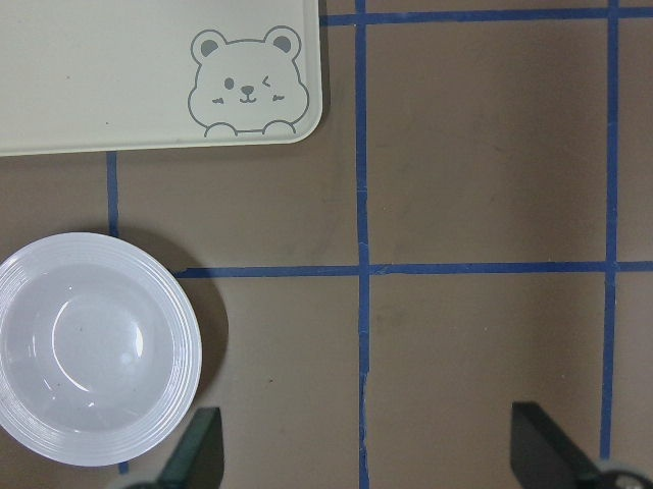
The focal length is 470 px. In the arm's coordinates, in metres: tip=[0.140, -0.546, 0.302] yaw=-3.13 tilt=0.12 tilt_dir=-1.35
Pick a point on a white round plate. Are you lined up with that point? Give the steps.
White round plate: at (100, 343)
Going straight down, the gripper lands at: (350, 304)
Error right in the picture: about -0.248 m
Error up in the picture: about -0.034 m
Picture right, in the arm's axes = (cos(yaw), sin(yaw)) = (cos(-3.13), sin(-3.13)) = (-1.000, -0.012)
Picture up, in the arm's axes = (-sin(yaw), cos(yaw)) = (0.012, -1.000)
Move = error right * picture right + error up * picture up = -0.248 * (-1.000, -0.012) + (-0.034) * (0.012, -1.000) = (0.248, 0.037) m
Goal = tip + move = (0.140, -0.546) + (0.248, 0.037) = (0.388, -0.509) m
Distance to move = sqrt(0.248^2 + 0.037^2) = 0.251 m
Lined up (within 0.02 m)? 0.251 >= 0.02, so no
